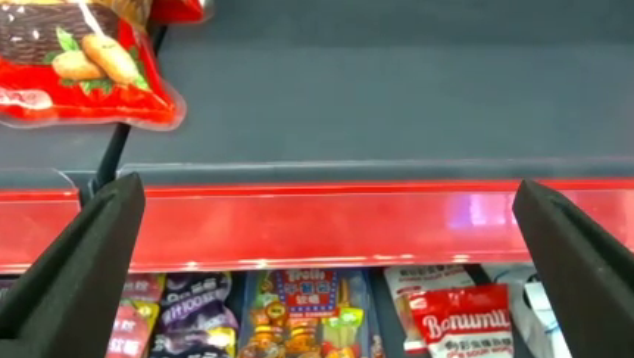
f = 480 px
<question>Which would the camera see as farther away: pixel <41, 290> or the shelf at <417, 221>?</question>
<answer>The shelf at <417, 221> lies farther out.</answer>
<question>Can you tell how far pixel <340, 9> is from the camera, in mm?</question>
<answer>Pixel <340, 9> sits about 365 mm away.</answer>
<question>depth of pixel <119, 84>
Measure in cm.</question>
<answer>It's 24.3 cm away.</answer>
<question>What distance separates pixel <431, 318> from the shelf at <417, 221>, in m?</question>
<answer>Around 0.404 m.</answer>
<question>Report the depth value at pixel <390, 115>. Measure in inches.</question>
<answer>Roughly 10.3 in.</answer>
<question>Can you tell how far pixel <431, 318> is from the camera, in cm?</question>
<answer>Maybe 59.3 cm.</answer>
